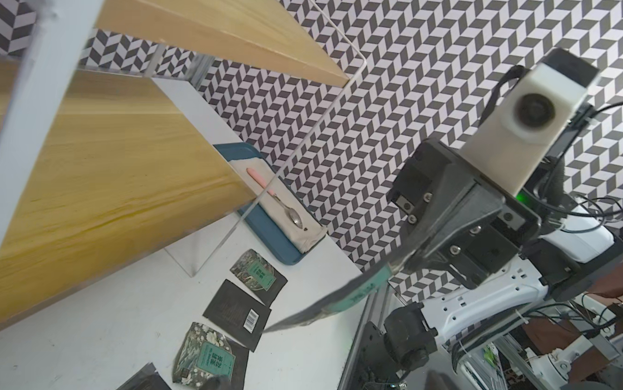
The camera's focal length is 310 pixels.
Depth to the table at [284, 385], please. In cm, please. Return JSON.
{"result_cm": 44.4}

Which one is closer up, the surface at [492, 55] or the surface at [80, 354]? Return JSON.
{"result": "surface at [80, 354]"}

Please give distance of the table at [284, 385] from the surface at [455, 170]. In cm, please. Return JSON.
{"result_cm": 38.5}

